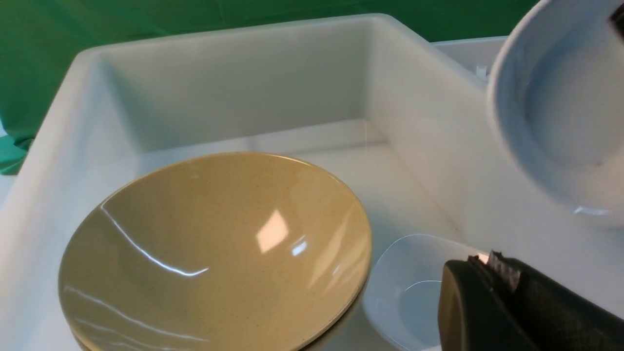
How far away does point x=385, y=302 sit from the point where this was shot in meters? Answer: From the viewpoint of this photo, point x=385, y=302 is 0.381 m away.
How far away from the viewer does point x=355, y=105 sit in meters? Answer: From the lens, point x=355, y=105 is about 0.650 m away.
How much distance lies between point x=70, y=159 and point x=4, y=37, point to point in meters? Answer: Going straight from point x=70, y=159 to point x=4, y=37 covers 0.290 m.
